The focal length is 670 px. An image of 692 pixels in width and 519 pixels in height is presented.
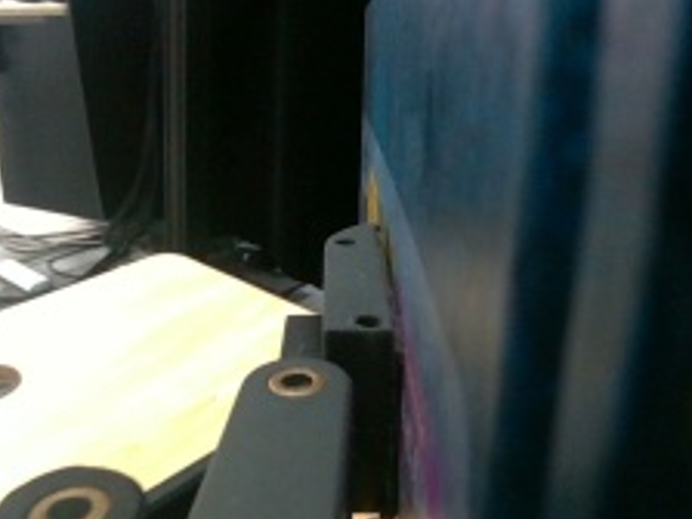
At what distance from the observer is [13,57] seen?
183.7 centimetres

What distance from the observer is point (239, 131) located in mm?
1640

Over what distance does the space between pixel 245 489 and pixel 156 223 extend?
1.909 meters

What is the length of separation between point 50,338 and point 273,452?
52.8 cm

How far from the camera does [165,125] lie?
162.6 centimetres

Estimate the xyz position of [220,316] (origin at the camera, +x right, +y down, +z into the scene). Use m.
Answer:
(-0.111, 0.051, 0.598)

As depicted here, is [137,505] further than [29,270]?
No

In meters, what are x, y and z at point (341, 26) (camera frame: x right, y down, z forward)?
(-0.009, -0.515, 1.510)

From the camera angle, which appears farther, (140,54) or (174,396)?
(140,54)

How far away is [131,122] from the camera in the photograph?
1792mm

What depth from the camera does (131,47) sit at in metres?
1.698

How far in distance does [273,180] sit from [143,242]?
0.576 m

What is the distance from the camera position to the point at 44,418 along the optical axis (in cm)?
45.5

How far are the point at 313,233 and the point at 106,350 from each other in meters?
1.173

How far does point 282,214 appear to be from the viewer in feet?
5.363

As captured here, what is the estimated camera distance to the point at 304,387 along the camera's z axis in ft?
0.270

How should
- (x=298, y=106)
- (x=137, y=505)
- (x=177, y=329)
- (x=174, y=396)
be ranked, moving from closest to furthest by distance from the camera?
(x=137, y=505)
(x=174, y=396)
(x=177, y=329)
(x=298, y=106)

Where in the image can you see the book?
[637,273]
